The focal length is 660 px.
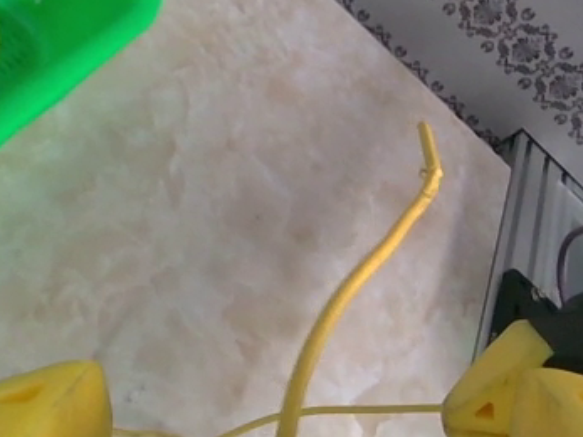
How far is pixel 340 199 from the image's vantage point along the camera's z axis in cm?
52.3

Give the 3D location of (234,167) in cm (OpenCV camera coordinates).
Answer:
(-4.0, -3.7, 47.2)

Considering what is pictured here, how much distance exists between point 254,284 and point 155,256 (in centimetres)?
7.0

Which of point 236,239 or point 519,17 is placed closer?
point 236,239

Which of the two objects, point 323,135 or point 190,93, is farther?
point 323,135

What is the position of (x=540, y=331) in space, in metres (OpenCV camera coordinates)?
(0.073, 0.033, 0.194)

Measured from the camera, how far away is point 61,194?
1.271ft

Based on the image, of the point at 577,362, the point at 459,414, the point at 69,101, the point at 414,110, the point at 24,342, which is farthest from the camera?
the point at 414,110

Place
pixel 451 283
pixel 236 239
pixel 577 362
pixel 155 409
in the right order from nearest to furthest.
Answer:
pixel 577 362, pixel 155 409, pixel 236 239, pixel 451 283

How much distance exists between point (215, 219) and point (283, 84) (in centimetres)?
15.5

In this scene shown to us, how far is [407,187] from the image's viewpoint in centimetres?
57.8

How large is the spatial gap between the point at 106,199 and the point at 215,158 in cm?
9.2

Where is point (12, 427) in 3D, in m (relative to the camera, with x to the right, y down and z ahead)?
(-0.030, 0.023, 0.075)

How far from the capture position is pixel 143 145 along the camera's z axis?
435 mm

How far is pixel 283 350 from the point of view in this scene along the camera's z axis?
1.416ft

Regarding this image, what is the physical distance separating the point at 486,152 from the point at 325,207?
25.5 centimetres

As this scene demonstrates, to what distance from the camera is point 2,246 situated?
35.4cm

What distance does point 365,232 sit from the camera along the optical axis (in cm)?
52.1

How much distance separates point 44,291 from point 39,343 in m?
0.03

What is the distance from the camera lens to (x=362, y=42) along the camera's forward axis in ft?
2.10

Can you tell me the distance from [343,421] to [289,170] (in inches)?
7.20

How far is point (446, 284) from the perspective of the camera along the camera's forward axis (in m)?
0.55

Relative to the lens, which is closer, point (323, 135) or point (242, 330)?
point (242, 330)
